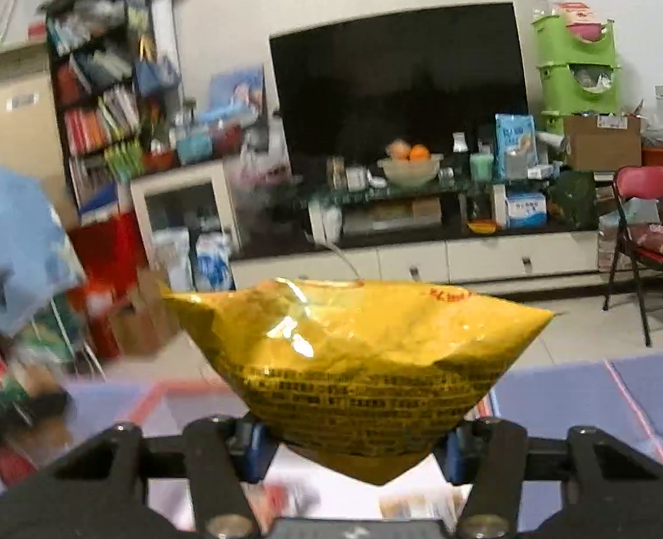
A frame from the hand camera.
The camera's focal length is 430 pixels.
### Give the depth of the surface at (366, 216) relative to the camera.
Approximately 1.63 metres.

### Tell me how far into the scene the surface at (538, 90) sits, measured from the camera.
I'd estimate 1.76 metres.

### which is deeper the surface at (250, 173) or the surface at (43, 254)
The surface at (250, 173) is farther.

### distance from camera to the surface at (322, 50)?
I'd estimate 1.62 metres.

### i need the depth for the surface at (118, 242)
1.75 metres from the camera.

### Give me the depth of the surface at (320, 186).
About 1.67 metres.

### How distant is the surface at (320, 186) from the surface at (366, 216)?
0.21 metres or so.

